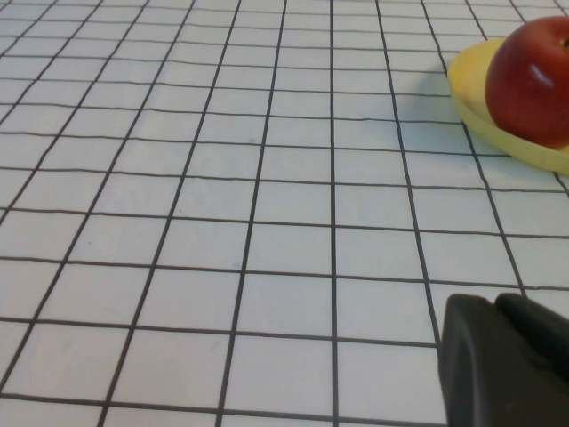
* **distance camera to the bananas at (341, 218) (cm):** Bananas not found
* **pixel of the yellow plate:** (480, 107)
